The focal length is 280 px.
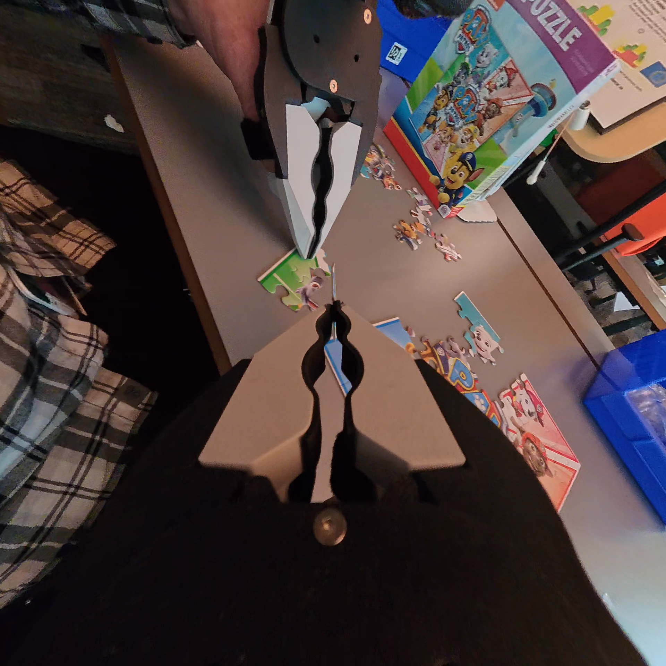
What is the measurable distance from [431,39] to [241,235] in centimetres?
70.6

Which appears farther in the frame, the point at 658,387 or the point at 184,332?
the point at 658,387

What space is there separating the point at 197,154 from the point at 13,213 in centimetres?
16.8

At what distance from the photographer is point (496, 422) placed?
0.282 m

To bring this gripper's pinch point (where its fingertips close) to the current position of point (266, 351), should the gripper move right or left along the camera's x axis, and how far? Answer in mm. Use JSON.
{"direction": "left", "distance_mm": 24}

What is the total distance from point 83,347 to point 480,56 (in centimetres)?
51.5

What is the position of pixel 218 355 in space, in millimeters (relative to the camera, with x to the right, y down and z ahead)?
(-74, 15, 181)

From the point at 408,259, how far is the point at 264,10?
235 mm

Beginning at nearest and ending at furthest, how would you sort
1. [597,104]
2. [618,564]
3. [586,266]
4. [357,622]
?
[357,622]
[618,564]
[597,104]
[586,266]

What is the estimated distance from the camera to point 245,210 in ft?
0.772

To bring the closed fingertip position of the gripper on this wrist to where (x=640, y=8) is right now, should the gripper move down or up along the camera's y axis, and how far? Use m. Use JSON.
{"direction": "up", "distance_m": 0.393}

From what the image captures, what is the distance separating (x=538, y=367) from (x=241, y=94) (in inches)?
17.32

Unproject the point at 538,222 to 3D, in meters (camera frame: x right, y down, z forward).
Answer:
(1.001, -0.538, 1.364)

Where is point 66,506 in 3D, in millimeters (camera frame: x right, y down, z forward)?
(-188, 123, 198)

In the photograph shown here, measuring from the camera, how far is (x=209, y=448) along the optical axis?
66 millimetres

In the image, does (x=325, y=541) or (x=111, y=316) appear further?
(x=111, y=316)

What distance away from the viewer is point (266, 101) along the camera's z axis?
0.164 metres

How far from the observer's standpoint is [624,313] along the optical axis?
3.511m

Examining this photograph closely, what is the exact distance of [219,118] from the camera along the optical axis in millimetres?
267

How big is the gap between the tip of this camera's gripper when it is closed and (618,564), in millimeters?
401

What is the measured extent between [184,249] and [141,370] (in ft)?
0.423

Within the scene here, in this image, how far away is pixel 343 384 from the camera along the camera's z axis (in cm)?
21.0

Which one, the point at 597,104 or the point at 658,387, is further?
the point at 658,387

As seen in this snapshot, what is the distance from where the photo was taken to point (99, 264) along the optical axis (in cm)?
27.9

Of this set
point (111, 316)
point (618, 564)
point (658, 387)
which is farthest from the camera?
point (658, 387)

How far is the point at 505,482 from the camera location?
0.060 metres

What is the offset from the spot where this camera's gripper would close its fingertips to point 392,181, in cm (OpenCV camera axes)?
(8.3, -20.0, 24.3)
